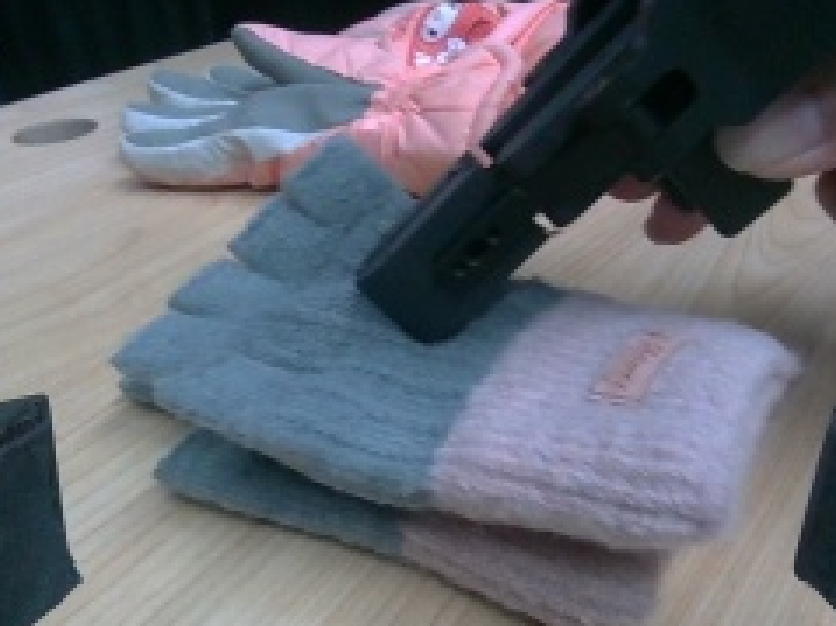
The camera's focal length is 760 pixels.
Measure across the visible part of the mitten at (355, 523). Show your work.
Physical size ~ 11.3 cm
Opposite edges: (158, 470), (651, 603)
Apparent size = sqrt((651 - 158)**2 + (603 - 470)**2) = 511 px
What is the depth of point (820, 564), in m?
0.090
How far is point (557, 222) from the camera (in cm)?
15.7
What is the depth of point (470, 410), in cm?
15.2
